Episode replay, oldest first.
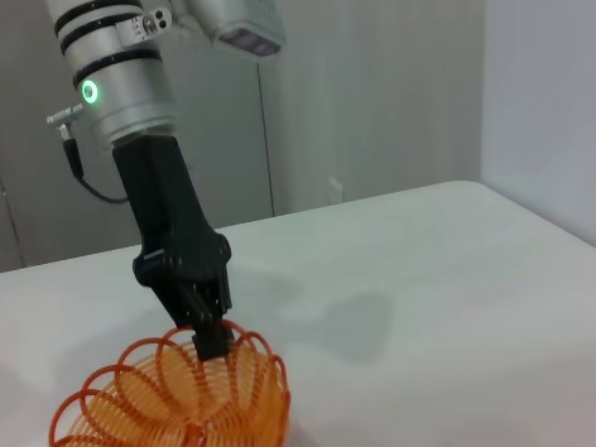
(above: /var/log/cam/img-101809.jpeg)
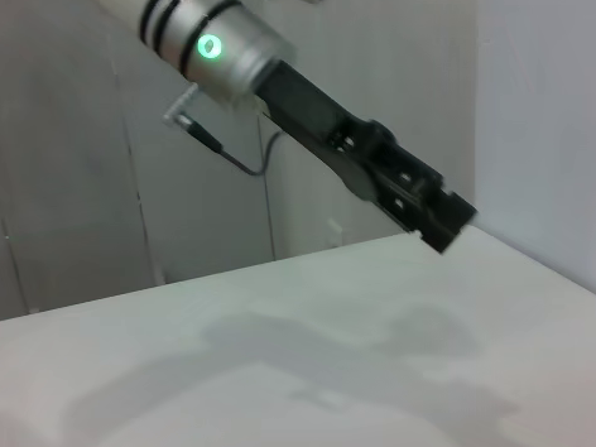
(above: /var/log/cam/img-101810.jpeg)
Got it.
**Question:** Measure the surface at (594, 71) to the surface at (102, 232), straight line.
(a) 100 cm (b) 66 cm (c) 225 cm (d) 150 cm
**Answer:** d

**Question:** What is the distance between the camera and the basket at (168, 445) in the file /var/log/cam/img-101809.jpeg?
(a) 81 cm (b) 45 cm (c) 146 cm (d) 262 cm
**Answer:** b

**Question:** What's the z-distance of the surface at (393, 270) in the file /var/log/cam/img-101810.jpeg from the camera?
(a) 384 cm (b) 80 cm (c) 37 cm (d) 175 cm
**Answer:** b

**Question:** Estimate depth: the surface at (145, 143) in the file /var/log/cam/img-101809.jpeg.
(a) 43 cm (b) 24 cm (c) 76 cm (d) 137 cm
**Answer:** a

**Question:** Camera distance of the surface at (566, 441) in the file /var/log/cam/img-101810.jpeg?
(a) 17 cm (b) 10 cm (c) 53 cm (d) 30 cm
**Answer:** c

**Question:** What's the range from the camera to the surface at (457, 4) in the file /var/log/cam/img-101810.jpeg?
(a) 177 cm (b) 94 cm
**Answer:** b

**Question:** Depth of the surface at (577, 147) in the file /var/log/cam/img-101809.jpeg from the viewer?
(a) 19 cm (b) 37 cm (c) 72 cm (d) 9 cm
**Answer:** c

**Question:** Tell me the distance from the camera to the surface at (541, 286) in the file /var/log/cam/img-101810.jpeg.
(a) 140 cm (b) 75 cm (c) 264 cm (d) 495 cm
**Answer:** b

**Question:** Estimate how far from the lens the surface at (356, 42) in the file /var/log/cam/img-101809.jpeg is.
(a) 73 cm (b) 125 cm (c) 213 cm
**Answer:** b

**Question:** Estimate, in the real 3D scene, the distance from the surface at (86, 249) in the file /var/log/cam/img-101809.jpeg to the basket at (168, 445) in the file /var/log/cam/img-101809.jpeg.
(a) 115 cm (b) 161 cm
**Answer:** b

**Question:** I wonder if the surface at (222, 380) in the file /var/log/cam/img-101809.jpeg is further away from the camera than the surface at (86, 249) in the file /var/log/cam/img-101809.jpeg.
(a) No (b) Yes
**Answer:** a

